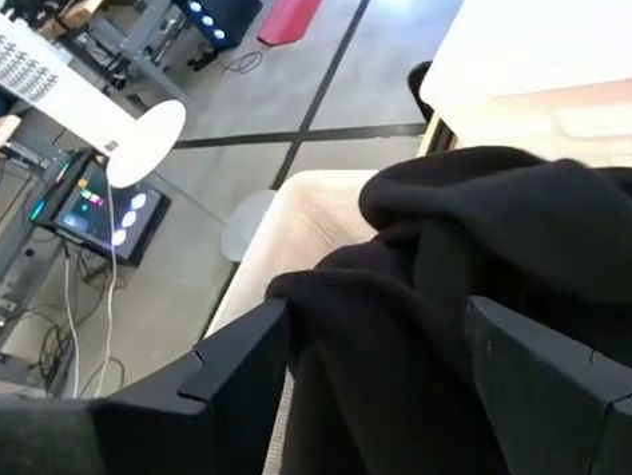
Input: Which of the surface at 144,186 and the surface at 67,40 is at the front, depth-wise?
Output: the surface at 144,186
